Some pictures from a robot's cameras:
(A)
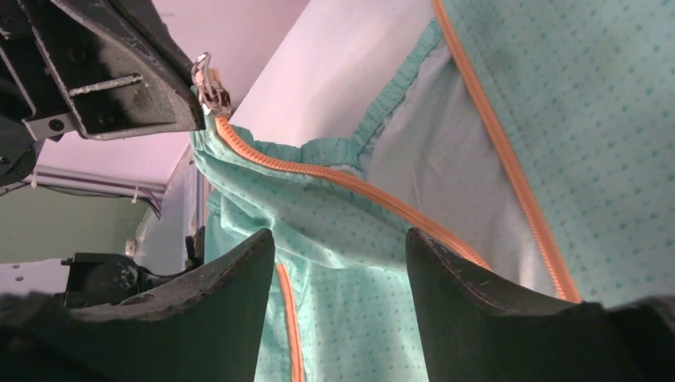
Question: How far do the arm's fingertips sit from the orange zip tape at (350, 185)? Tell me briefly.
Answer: Close to 2.3 centimeters.

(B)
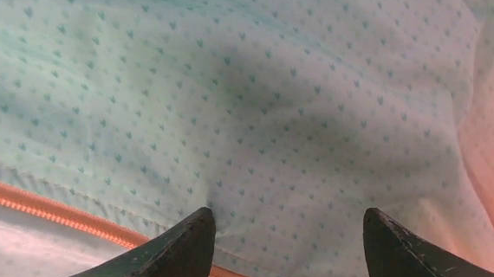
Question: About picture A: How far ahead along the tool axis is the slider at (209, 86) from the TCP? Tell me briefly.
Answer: Something like 3.1 centimeters.

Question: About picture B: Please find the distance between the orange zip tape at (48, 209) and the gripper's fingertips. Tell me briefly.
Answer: About 8.6 centimeters straight-line.

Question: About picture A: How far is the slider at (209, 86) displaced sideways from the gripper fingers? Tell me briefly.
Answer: For the slider at (209, 86): 4.9 centimeters left.

